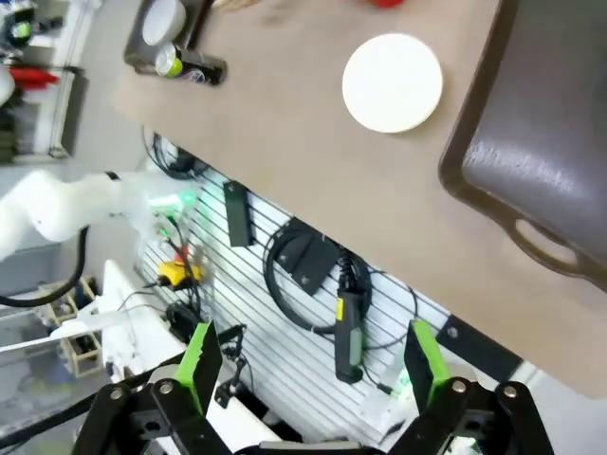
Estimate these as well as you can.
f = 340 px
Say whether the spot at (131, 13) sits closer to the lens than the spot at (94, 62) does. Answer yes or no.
Yes.
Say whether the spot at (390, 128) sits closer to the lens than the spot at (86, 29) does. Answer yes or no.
Yes.
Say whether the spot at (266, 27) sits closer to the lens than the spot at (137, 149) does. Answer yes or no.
Yes.
